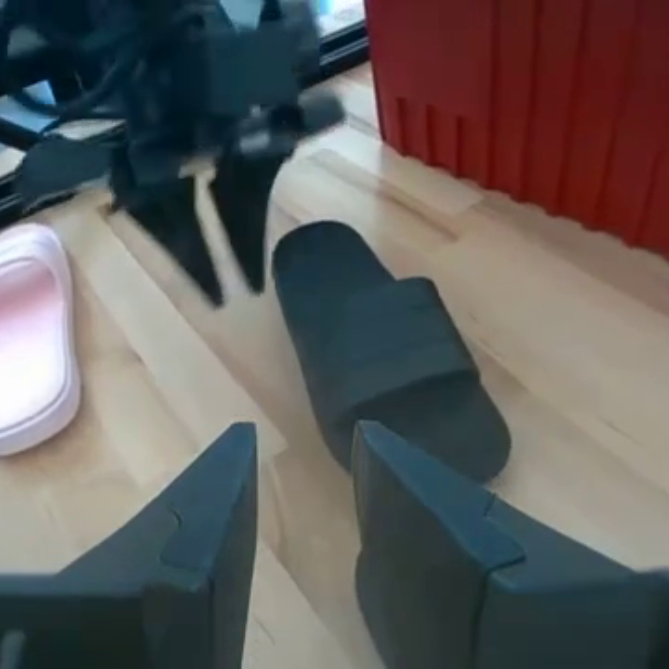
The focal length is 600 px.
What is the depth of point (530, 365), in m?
0.384
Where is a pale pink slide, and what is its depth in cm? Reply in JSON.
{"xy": [6, 305], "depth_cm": 47.5}
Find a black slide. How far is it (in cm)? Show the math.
Location: (391, 372)
Edge pixels: (309, 395), (452, 324)
Span in the image = √((452 - 309)² + (395 - 324)²) = 160 px
True span ≈ 9.6 cm
Distance = focal length · true span / span in the image = 600 · 9.6 / 160 = 36.0 cm
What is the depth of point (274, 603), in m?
0.311
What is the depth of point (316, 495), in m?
0.349
